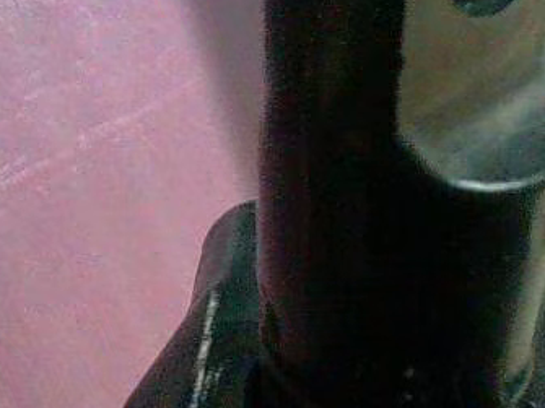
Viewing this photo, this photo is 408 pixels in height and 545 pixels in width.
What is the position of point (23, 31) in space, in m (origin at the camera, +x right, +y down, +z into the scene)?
(-0.098, -0.068, 0.275)

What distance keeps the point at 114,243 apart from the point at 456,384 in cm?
27.6

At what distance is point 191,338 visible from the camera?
0.067 m

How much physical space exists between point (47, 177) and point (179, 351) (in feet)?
0.784

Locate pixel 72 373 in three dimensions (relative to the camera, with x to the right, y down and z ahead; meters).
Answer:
(-0.090, 0.077, 0.307)

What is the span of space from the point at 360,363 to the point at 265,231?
0.013 m

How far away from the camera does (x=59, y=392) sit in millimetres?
304

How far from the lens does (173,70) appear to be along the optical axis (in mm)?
327

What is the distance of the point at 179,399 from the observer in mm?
61

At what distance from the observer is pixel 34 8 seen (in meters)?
0.277

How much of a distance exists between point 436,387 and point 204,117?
0.992 ft

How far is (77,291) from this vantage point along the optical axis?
0.999 ft

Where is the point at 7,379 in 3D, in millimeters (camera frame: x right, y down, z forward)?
(-111, 74, 286)

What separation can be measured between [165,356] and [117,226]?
0.835 ft

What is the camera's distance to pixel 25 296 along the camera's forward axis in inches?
11.30

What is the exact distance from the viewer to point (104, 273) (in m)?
0.313

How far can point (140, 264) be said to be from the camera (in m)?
0.327
